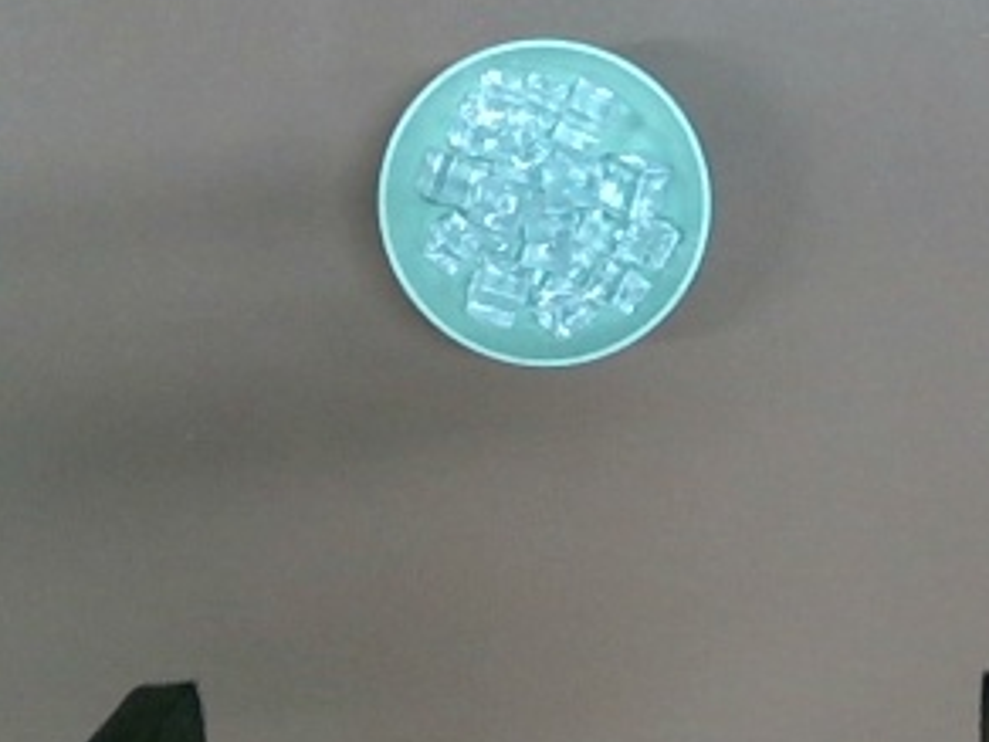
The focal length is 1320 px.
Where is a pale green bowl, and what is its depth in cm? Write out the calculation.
Location: (655, 133)
Edge pixels: (428, 86), (663, 321)
Span in pixels = √((663 - 428)² + (321 - 86)²) = 332 px
Real span ≈ 13.7 cm
Depth = focal length × real span / span in pixels = 1320 × 13.7 / 332 = 54.5 cm
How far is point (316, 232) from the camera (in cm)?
58.1
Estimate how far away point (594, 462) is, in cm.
60.4
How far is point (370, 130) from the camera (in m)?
0.57
